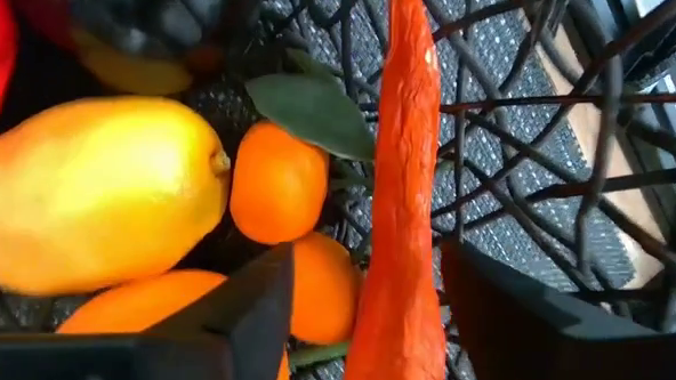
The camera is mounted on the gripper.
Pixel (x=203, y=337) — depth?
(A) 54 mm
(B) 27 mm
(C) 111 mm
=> A
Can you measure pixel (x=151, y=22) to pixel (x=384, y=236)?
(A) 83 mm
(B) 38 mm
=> A
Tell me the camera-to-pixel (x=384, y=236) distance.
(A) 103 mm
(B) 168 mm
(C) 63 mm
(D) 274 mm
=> A
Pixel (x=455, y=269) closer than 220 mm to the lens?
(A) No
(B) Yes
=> B
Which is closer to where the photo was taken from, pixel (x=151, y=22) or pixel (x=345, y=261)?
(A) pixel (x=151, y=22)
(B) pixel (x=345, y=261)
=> A
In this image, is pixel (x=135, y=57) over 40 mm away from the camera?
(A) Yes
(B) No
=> A
